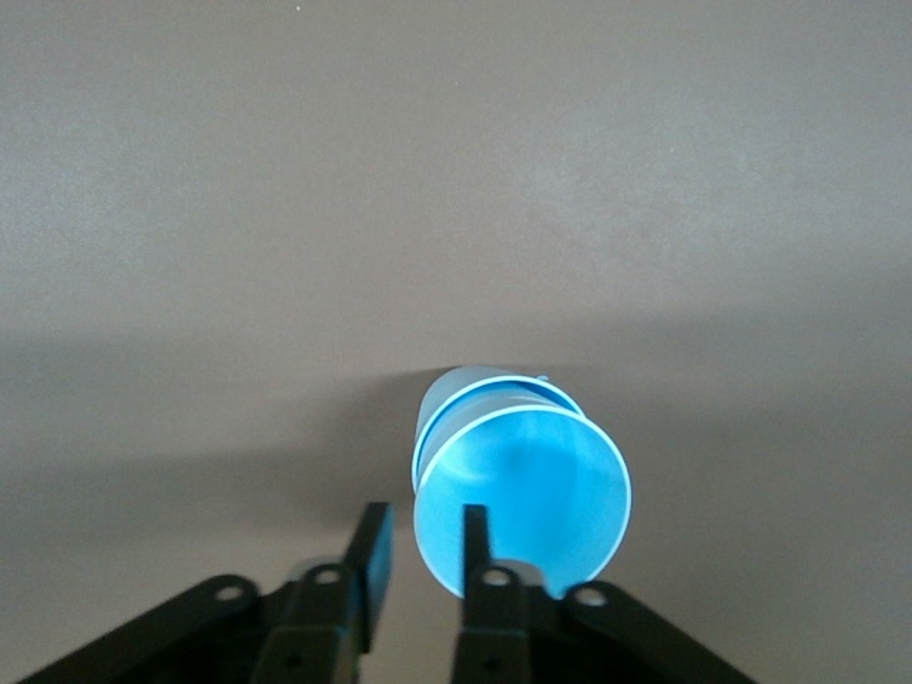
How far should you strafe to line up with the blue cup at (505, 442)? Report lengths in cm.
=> Right 3.4 cm.
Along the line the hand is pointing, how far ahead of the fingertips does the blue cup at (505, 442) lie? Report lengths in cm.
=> ~12.9 cm.
